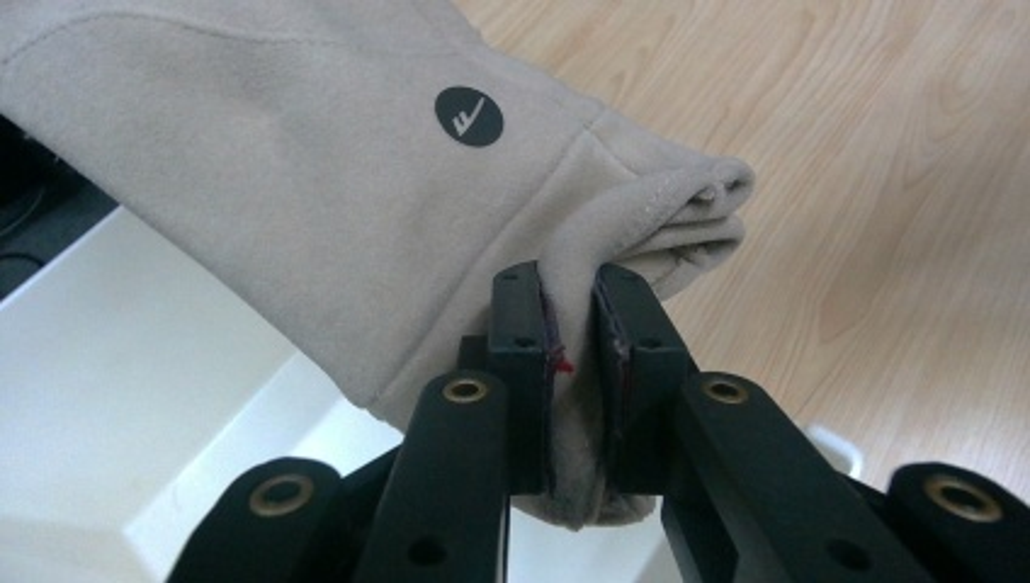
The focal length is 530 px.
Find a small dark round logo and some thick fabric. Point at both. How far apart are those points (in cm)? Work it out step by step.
Small dark round logo: pixel (470, 115), depth ≈ 13.4 cm
Thick fabric: pixel (241, 112), depth ≈ 11.9 cm
Offset in the image plane ≈ 5.1 cm
Depth offset = 13.4 − 11.9 = 1.5 cm
Straight-line distance = √(offset in the image plane² + depth offset²) = √(5.1² + 1.5²) = 5.3 cm
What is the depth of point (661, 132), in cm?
39.3
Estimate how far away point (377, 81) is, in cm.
13.2
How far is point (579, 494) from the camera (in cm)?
8.7
